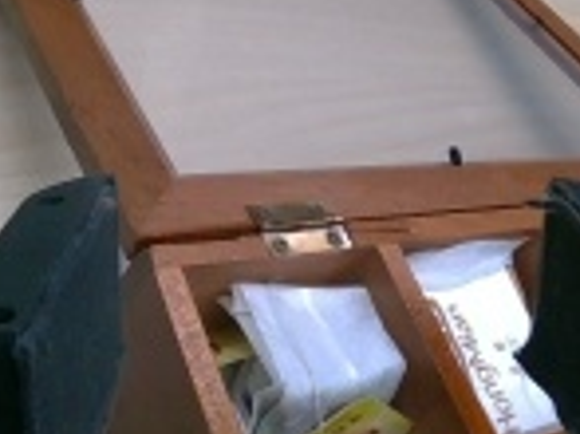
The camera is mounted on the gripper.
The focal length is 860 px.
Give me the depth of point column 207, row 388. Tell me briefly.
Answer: About 16.9 cm from the camera.
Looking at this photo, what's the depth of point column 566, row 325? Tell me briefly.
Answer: Depth: 9.4 cm.
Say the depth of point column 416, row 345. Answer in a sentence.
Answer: It's 20.6 cm away.
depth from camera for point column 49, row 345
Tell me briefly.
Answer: About 7.4 cm from the camera.
